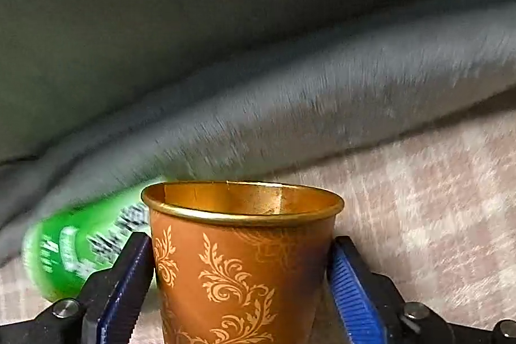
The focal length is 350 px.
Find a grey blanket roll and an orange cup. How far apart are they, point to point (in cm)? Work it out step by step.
Grey blanket roll: at (336, 90), depth ~ 15.0 cm
Orange cup: at (239, 250), depth ~ 9.1 cm
Gap across the image ~ 7.0 cm
Depth gap = 15.0 - 9.1 = 5.9 cm
Distance = sqrt(gap across the image**2 + depth gap**2) = sqrt(7.0**2 + 5.9**2) = 9.2 cm
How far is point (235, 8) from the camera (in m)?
0.137
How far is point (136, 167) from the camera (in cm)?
19.1
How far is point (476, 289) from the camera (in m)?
0.138
